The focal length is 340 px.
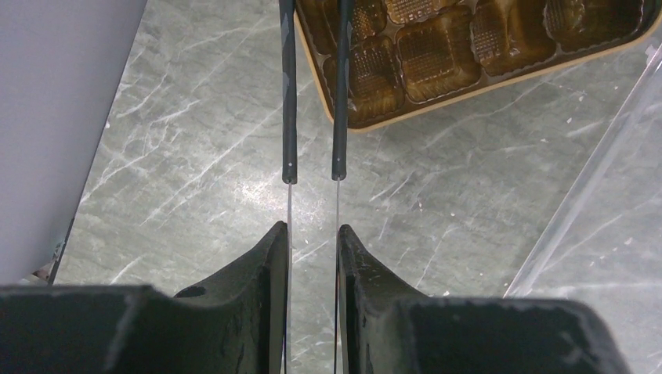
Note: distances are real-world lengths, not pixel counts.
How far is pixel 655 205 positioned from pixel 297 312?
0.968 feet

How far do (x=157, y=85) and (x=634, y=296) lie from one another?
0.41m

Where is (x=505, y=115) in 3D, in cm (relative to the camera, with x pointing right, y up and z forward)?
(12.6, 5.1, 24.2)

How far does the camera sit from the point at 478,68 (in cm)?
19.3

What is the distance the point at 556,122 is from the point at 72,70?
13.69 inches

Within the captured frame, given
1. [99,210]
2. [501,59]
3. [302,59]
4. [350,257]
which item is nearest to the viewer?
[350,257]

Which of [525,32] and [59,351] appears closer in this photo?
[59,351]

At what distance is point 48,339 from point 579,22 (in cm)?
28.8

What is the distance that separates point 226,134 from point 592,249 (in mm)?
301

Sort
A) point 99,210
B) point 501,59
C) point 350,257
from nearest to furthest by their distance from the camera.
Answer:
point 350,257 < point 501,59 < point 99,210

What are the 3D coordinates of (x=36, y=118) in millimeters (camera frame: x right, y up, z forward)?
(-207, 48, 234)

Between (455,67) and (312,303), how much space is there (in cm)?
22.0

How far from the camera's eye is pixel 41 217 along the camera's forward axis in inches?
11.43

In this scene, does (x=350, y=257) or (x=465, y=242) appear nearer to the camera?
(x=350, y=257)

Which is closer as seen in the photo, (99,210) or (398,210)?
(398,210)

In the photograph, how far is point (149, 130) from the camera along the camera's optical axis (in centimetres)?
26.5

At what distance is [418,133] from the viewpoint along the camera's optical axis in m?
0.25

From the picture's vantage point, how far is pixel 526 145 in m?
0.25

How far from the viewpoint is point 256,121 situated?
0.843 ft

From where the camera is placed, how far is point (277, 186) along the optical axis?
27.0 cm

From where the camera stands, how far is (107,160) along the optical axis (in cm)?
27.6

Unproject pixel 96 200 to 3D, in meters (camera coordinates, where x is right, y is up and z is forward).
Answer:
(-0.201, -0.012, 0.286)

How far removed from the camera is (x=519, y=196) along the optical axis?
0.26 m
